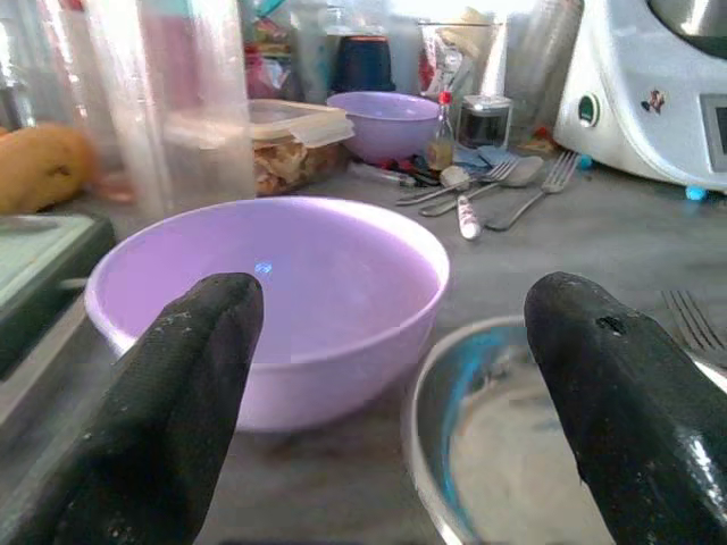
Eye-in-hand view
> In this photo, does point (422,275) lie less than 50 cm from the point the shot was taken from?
yep
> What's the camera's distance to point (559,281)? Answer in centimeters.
9.5 cm, roughly.
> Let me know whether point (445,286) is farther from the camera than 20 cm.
nope
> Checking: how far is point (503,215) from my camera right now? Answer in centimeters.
I'd say 40.5 cm.
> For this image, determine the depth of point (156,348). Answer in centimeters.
The camera is 6.7 cm from point (156,348).
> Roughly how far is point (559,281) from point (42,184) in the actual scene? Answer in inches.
roughly 16.5 in
